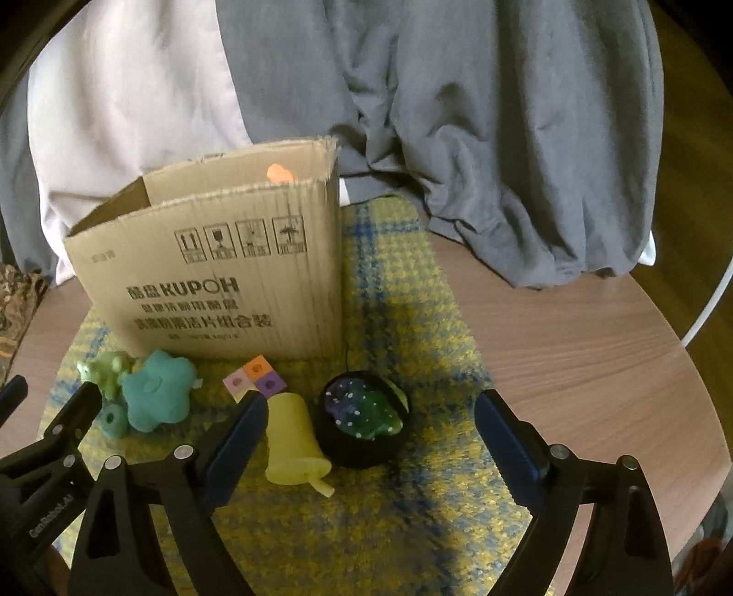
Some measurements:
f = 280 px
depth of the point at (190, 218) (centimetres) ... 13
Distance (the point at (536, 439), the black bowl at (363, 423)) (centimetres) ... 9
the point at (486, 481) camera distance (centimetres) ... 16
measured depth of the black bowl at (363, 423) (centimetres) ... 14
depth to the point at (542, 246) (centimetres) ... 29
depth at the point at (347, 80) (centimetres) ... 27
